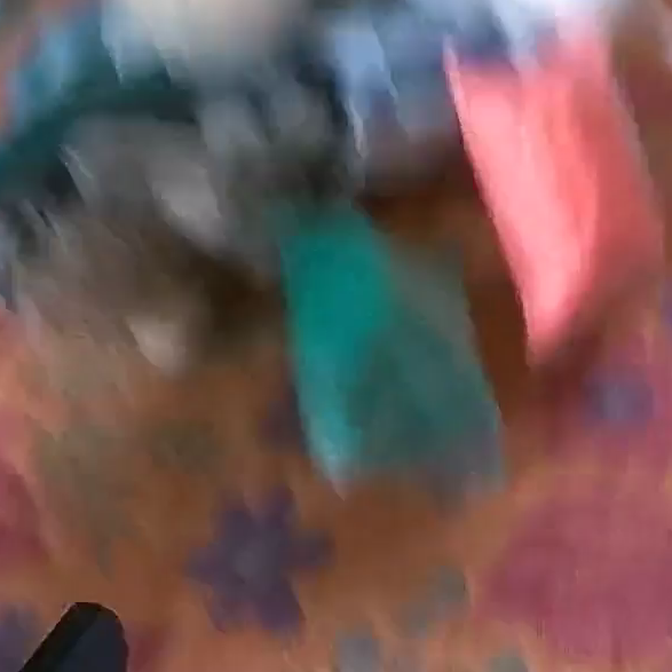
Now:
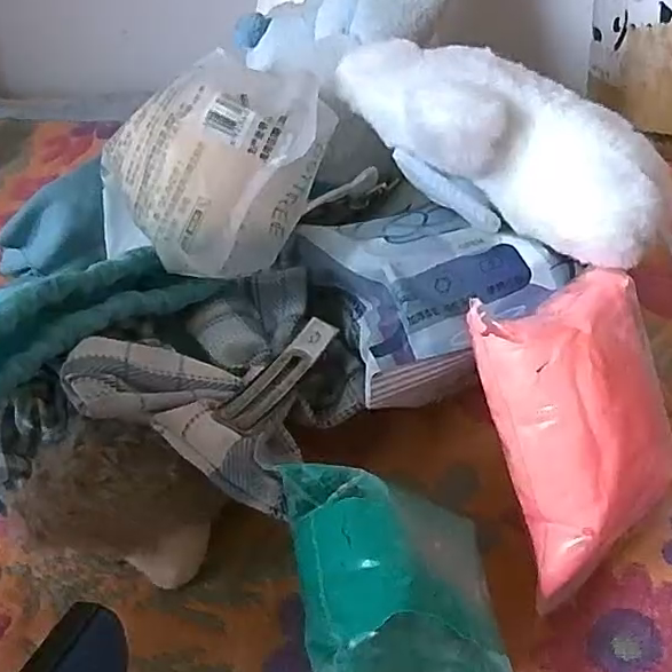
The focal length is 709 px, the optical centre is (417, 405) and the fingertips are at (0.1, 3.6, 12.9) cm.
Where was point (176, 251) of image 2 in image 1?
[178, 48]
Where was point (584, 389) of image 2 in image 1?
[564, 146]
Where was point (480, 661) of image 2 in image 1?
[471, 421]
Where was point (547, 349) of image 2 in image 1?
[526, 106]
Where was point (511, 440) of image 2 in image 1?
[495, 197]
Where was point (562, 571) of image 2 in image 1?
[551, 324]
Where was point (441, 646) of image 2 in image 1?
[433, 410]
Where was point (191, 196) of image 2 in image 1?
out of view
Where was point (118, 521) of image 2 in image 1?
[127, 301]
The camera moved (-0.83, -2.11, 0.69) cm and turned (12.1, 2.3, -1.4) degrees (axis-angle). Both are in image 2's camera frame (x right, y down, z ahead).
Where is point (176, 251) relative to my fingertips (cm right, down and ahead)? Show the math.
Match in image 1: (178, 48)
Lens distortion: too large to triangulate
Depth ≈ 16.5 cm
Right of the camera ≈ -5.9 cm
Down from the camera ≈ -3.8 cm
From the fingertips = (right, down, depth) − fingertips = (-5.9, -3.8, 16.5) − (0.1, 3.6, 12.9) = (-6.0, -7.4, 3.6) cm
Is that point where the fingertips would close? no
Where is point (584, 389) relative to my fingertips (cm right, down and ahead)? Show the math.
Match in image 1: (564, 146)
Lens distortion: too large to triangulate
Depth ≈ 13.6 cm
Right of the camera = (x − centre x) × depth ÷ focal length = (584 − 417) × 13.6 ÷ 709 = 3.2 cm
Down from the camera = (y − centre y) × depth ÷ focal length = (389 − 405) × 13.6 ÷ 709 = -0.3 cm
From the fingertips = (right, down, depth) − fingertips = (3.2, -0.3, 13.6) − (0.1, 3.6, 12.9) = (3.1, -3.9, 0.7) cm
Is that point where the fingertips would close? no
